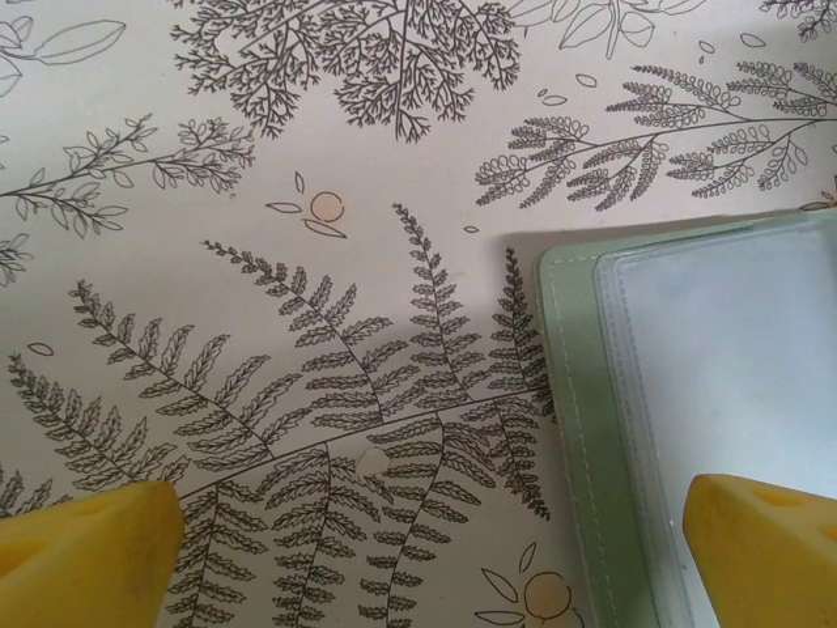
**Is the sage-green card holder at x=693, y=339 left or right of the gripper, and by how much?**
Close to 6.1 cm to the right.

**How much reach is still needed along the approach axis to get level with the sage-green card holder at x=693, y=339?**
3.5 cm more.

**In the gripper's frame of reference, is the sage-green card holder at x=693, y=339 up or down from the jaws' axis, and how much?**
I'd say 1.5 cm up.

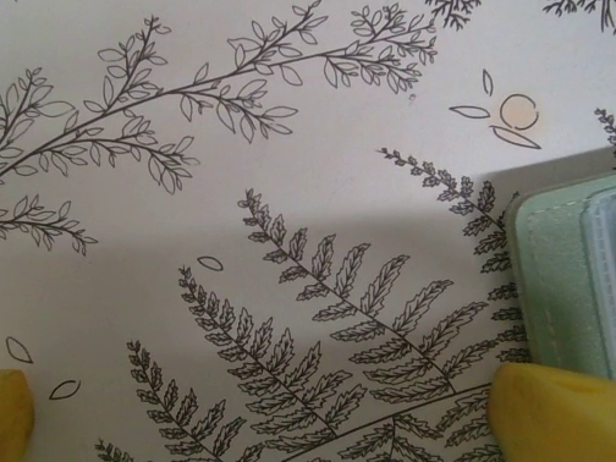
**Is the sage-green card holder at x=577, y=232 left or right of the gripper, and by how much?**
Close to 6.1 cm to the right.

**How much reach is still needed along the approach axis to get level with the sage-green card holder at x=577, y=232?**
1.3 cm more.

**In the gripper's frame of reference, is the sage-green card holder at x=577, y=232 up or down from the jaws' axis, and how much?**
I'd say 2.8 cm up.

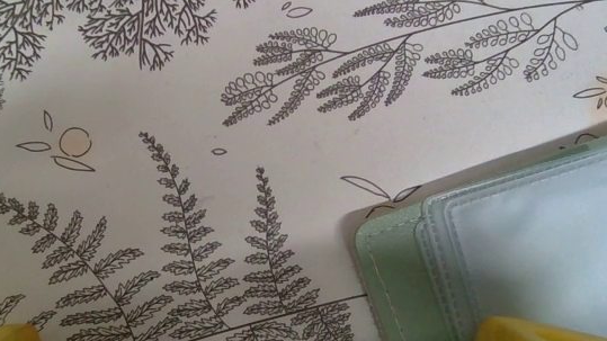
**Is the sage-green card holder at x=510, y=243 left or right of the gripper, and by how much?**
Close to 5.7 cm to the right.

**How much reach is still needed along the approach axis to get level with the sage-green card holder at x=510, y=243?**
1.3 cm more.

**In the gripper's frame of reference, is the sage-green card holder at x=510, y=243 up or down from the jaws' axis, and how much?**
I'd say 1.6 cm up.

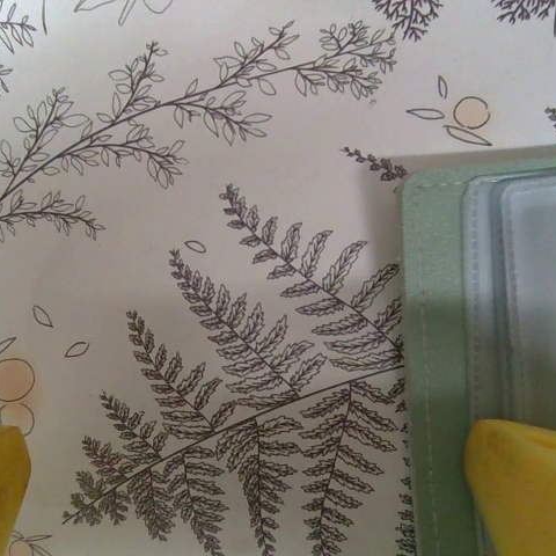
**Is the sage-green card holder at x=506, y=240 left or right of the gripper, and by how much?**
Close to 5.0 cm to the right.

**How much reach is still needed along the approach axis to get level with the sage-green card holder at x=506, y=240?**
1.3 cm more.

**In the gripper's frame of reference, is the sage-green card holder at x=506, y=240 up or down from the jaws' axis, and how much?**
I'd say 4.0 cm up.

